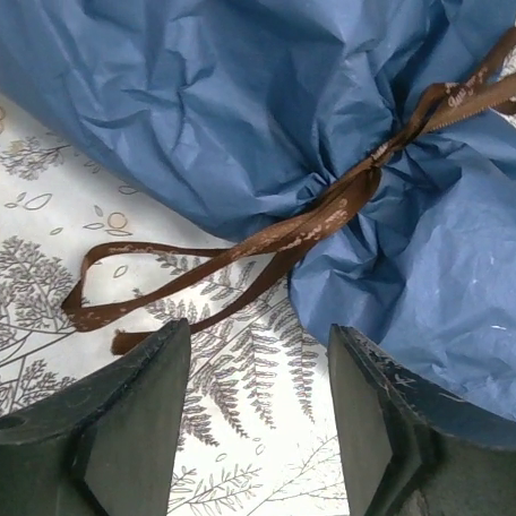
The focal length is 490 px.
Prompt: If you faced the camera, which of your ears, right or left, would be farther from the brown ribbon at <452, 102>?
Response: right

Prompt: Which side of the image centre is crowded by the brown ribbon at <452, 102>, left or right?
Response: right

